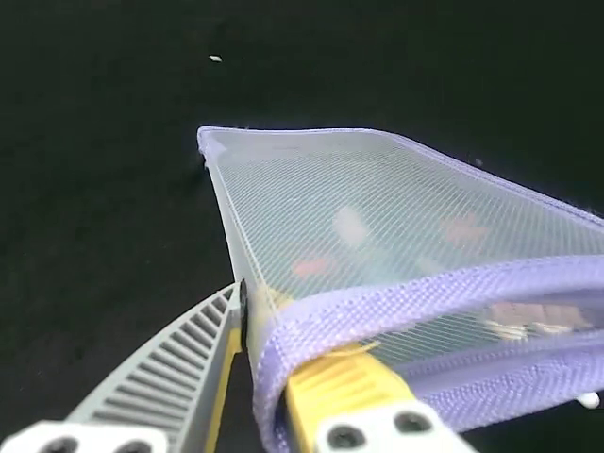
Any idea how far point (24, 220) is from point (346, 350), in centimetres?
approximately 25 centimetres
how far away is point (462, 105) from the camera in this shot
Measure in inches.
approximately 12 inches
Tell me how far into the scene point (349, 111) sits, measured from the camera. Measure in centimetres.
approximately 30 centimetres
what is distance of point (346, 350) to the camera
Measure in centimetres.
approximately 10 centimetres
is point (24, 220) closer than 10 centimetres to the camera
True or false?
false
